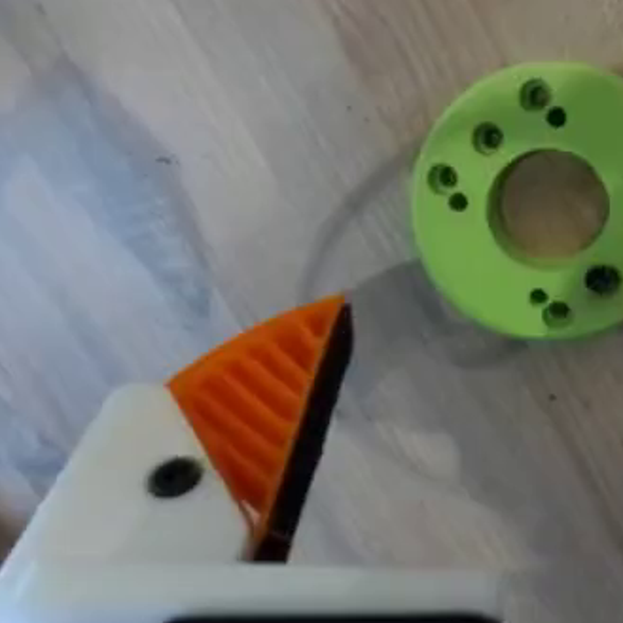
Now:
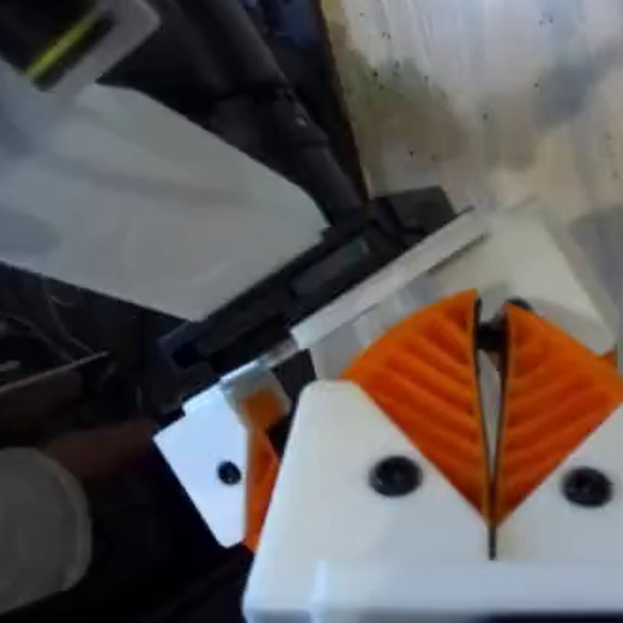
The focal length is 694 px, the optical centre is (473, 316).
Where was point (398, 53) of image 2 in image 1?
out of view
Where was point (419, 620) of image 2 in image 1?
moved
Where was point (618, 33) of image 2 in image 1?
out of view
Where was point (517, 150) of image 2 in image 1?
out of view
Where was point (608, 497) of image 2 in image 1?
on the gripper
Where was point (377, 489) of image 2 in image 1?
on the gripper
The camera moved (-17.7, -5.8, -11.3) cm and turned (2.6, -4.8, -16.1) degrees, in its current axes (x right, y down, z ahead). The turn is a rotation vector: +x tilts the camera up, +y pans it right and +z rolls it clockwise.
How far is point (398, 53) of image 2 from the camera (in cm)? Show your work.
Match in image 1: out of view, so can't triangulate
Depth by eye ≈ 40.6 cm
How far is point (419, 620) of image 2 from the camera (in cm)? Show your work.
Match in image 1: it moved, so can't triangulate
Depth by eye ≈ 10.8 cm
